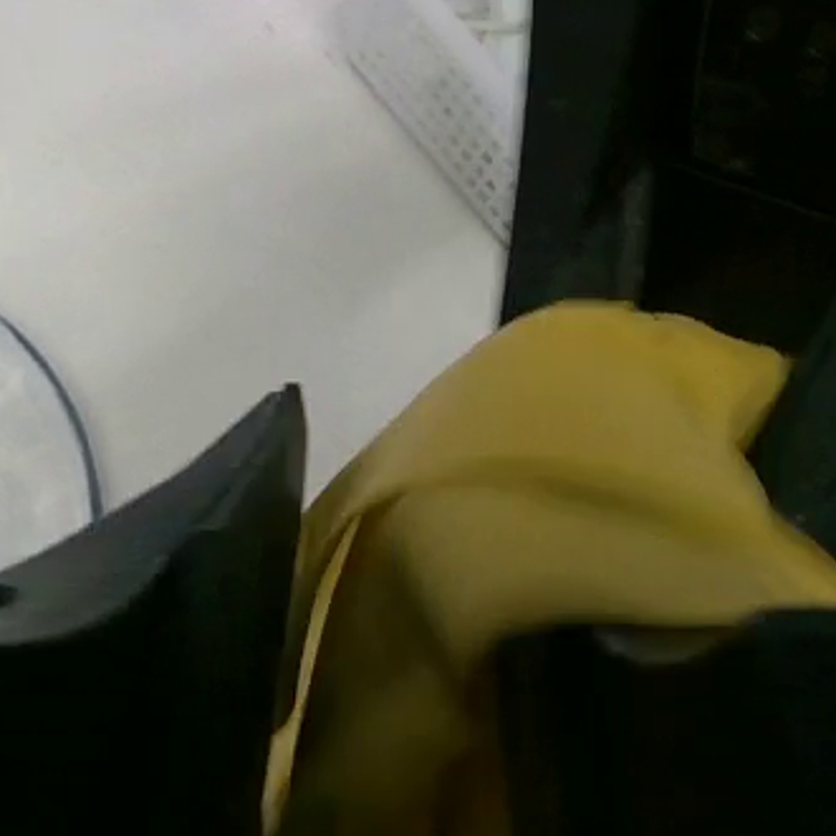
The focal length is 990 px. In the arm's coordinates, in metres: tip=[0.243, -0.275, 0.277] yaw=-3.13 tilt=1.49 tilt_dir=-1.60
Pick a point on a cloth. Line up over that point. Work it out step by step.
Cloth: at (564, 481)
Going straight down, the gripper lands at: (70, 723)
Gap right in the image ≈ 0.002 m
Gap up in the image ≈ -0.027 m (as if seen from straight overhead; perspective puts the point's pixel above the landing spot)
Image right, in the arm's axes = (cos(yaw), sin(yaw)) = (cos(-3.13), sin(-3.13)) = (-1.000, -0.012)
Image up, in the arm's axes = (-sin(yaw), cos(yaw)) = (0.012, -1.000)
Move = gap right * image right + gap up * image up = 0.002 * (-1.000, -0.012) + (-0.027) * (0.012, -1.000) = (-0.002, 0.027) m
Goal = tip + move = (0.243, -0.275) + (-0.002, 0.027) = (0.241, -0.248) m
Length of the move = sqrt((-0.002)^2 + 0.027^2) = 0.027 m
Lined up before the move (within 0.02 m)? 0.027 >= 0.02, so no
